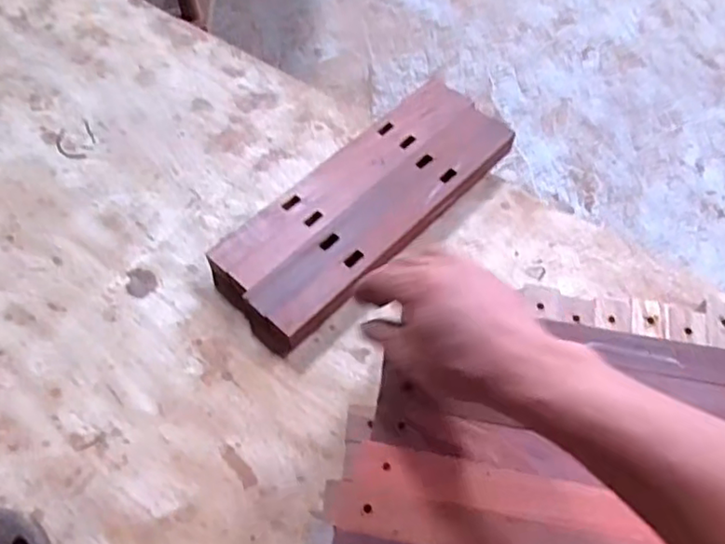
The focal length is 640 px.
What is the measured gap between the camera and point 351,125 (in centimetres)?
71.4

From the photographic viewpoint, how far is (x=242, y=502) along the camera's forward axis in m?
0.505

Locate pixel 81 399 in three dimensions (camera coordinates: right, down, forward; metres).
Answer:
(-0.241, 0.109, 0.549)

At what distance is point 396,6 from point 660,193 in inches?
35.29

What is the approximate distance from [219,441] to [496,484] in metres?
0.233

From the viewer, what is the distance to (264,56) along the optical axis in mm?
1763

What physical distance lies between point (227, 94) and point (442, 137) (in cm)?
25.5

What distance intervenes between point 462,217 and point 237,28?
138.4 centimetres

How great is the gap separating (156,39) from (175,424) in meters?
0.480

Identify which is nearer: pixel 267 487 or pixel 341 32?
pixel 267 487

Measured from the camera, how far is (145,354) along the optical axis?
1.875ft

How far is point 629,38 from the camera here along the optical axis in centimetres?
176.3

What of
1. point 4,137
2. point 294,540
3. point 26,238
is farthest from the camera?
point 4,137

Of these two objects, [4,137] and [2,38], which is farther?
[2,38]

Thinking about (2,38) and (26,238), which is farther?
(2,38)

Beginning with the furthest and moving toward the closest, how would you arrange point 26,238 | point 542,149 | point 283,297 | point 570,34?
1. point 570,34
2. point 542,149
3. point 26,238
4. point 283,297

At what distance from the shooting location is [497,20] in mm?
1827

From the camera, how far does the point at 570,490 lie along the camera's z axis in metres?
0.421

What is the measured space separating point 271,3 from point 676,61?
1.125 meters

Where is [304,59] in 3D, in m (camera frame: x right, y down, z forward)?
(-0.160, -0.586, 1.761)

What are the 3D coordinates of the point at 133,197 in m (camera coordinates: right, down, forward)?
(-0.235, -0.076, 0.657)

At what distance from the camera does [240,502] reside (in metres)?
0.506

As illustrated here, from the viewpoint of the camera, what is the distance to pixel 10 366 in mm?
561
